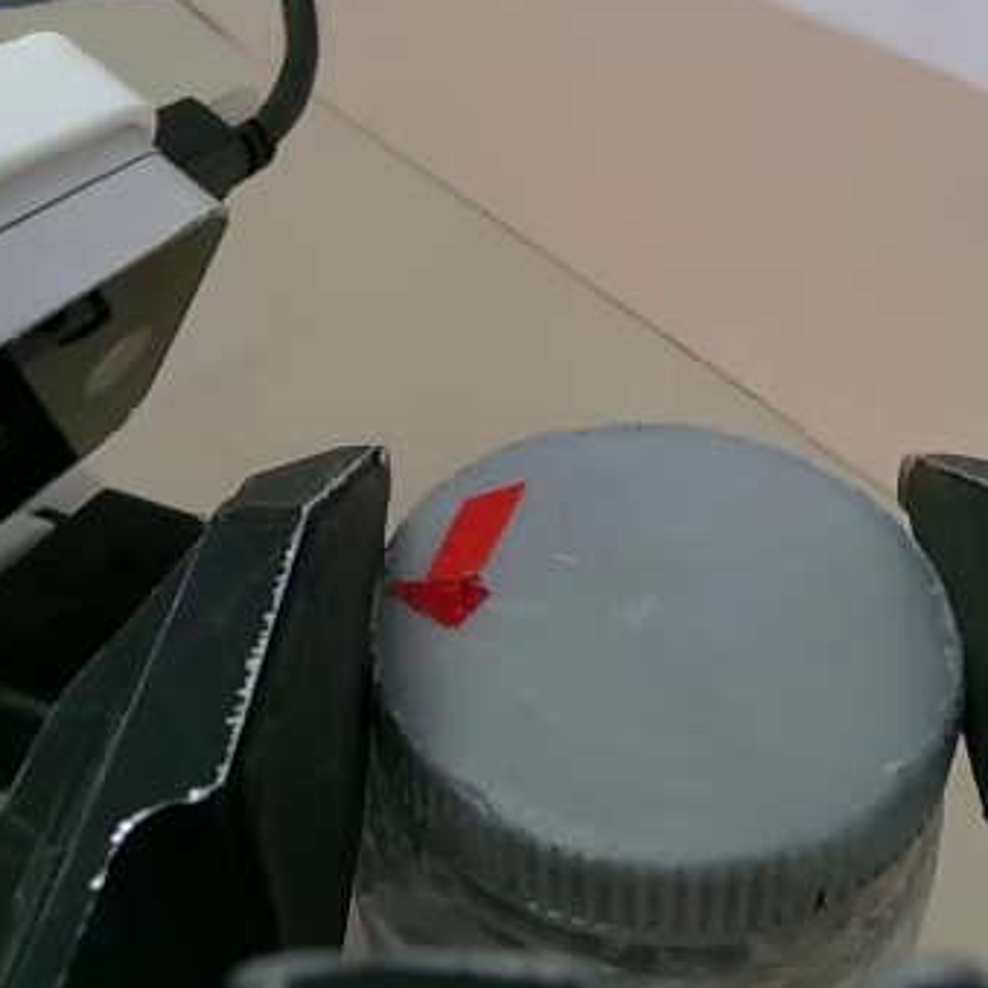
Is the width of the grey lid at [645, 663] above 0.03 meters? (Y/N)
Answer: Y
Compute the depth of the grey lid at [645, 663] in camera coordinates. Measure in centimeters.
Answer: Around 8.3 centimeters
